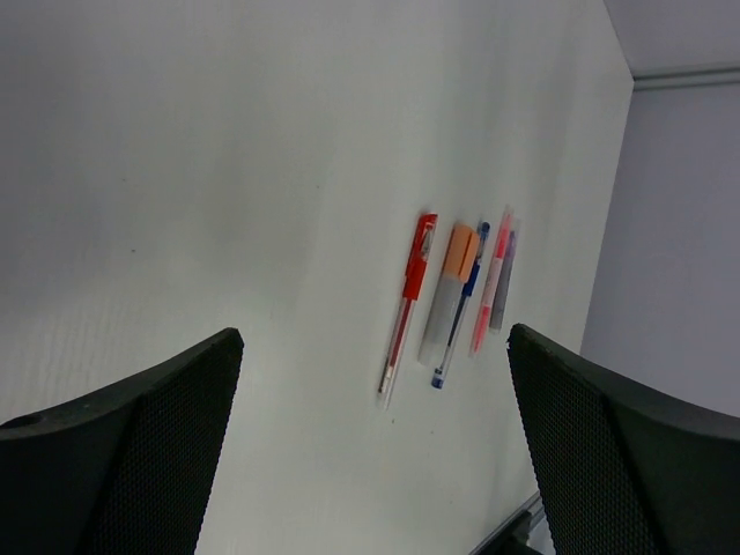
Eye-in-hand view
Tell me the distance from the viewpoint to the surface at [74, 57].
15 cm
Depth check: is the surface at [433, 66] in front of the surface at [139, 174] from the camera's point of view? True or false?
false
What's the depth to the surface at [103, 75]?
16 cm
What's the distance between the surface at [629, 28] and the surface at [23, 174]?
80 cm
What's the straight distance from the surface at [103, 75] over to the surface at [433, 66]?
22 cm
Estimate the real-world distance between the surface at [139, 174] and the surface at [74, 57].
4 cm
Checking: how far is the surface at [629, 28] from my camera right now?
68 cm
